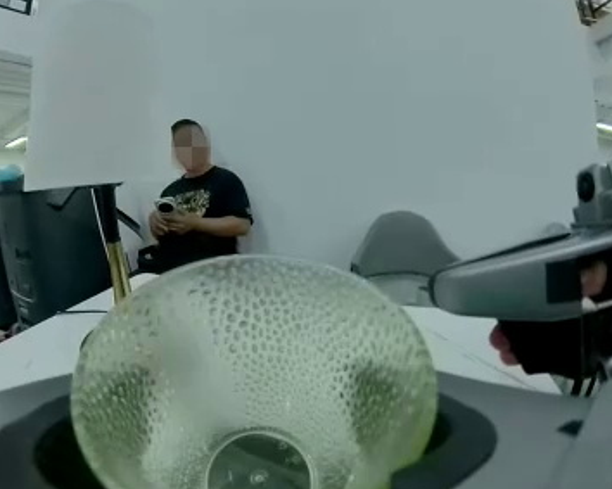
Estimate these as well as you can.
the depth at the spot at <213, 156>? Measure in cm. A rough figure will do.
123 centimeters
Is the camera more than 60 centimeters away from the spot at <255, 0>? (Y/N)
Y
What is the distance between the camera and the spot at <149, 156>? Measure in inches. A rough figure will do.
7 inches
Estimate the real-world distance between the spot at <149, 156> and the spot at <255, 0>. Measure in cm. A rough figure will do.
141 centimeters
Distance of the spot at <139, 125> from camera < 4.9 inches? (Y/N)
N
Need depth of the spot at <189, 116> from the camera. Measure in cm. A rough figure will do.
119 centimeters
